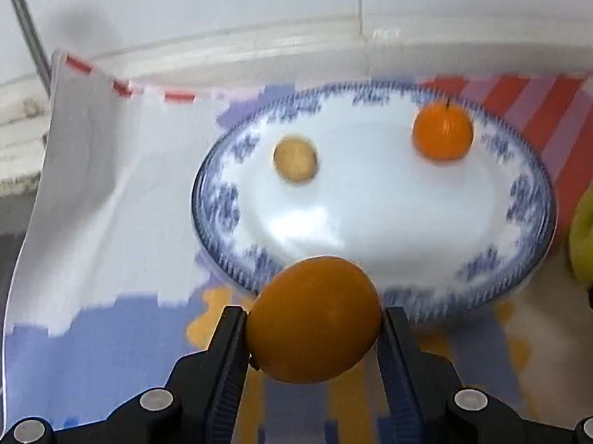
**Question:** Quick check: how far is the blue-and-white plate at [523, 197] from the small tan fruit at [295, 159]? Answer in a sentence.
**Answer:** The blue-and-white plate and the small tan fruit are 138 millimetres apart.

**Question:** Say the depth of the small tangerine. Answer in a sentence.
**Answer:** From where the picture was taken, the small tangerine is about 261 millimetres away.

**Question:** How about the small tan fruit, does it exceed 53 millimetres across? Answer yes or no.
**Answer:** No

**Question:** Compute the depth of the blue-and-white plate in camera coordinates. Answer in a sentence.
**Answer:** The blue-and-white plate appears at a camera distance of 238 millimetres.

